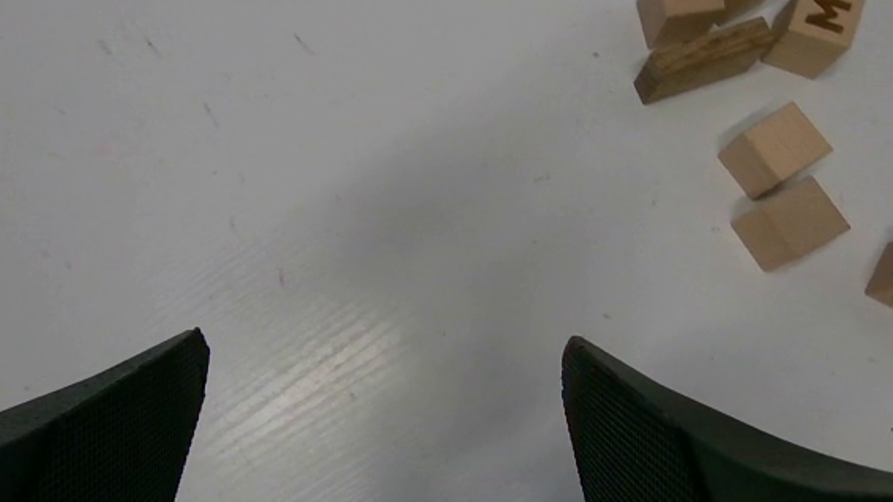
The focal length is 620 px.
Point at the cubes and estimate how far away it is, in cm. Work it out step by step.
Pixel: (773, 149)
Edge pixels: (755, 124), (791, 177)
Span in the image = √((791 - 755)² + (177 - 124)²) = 64 px
Actual span ≈ 3.0 cm
Distance from the camera = focal length × actual span / span in the image = 620 × 3.0 / 64 = 29.1 cm
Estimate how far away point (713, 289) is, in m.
0.301
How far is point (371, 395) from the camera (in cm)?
30.0
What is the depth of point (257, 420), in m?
0.301
